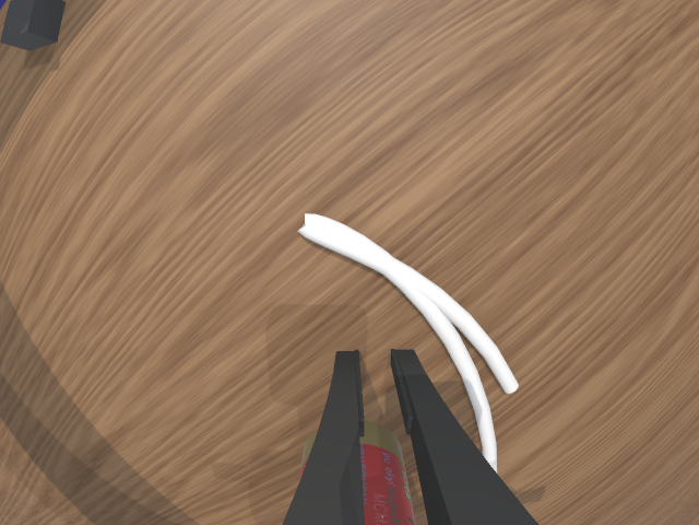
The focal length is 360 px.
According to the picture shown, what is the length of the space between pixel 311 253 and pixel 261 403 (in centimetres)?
6.6

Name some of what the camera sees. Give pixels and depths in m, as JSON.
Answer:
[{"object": "block", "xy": [33, 23], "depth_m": 0.081}]

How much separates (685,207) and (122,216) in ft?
0.807

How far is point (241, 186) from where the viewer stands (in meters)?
0.117

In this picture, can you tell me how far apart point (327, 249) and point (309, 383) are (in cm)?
5.3

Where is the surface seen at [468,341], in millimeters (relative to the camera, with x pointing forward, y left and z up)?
(132, -45, -30)

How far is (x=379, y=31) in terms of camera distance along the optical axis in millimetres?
104

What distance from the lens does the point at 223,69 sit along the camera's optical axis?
0.107 metres

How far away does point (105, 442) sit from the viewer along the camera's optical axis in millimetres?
146

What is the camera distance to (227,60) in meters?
0.106

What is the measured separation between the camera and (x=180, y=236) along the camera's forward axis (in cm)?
12.0

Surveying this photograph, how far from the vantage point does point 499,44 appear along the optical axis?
105mm

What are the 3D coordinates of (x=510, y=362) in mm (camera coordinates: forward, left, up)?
(134, -66, -41)

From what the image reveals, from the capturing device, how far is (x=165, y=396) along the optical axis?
137mm
